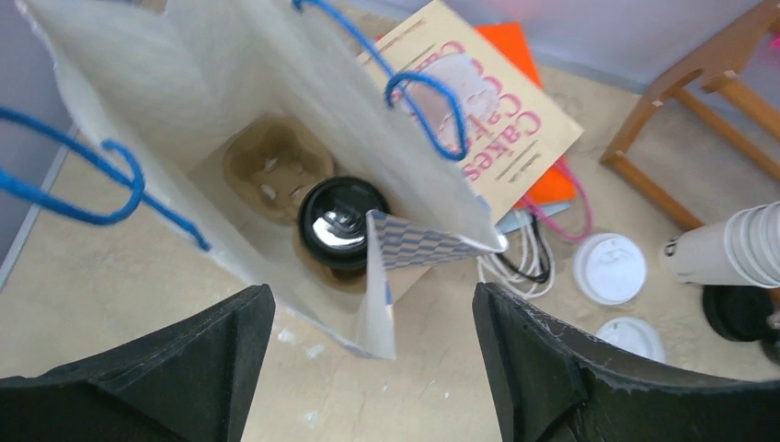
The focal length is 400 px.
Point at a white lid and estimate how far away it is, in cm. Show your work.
Position in the image: (626, 331)
Opposite edges: (604, 324), (662, 345)
Size in the image = √((662 − 604)² + (345 − 324)²) = 62 px
Physical size ≈ 7.5 cm
Distance = focal length × physical size / size in the image = 400 × 7.5 / 62 = 48.4 cm
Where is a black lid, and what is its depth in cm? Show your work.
Position in the image: (339, 200)
Opposite edges: (321, 262), (357, 178)
Size in the image = √((357 − 321)² + (262 − 178)²) = 91 px
Physical size ≈ 8.5 cm
Distance = focal length × physical size / size in the image = 400 × 8.5 / 91 = 37.4 cm
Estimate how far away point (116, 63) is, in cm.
24.9
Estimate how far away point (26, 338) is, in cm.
39.5
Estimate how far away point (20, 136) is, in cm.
42.5
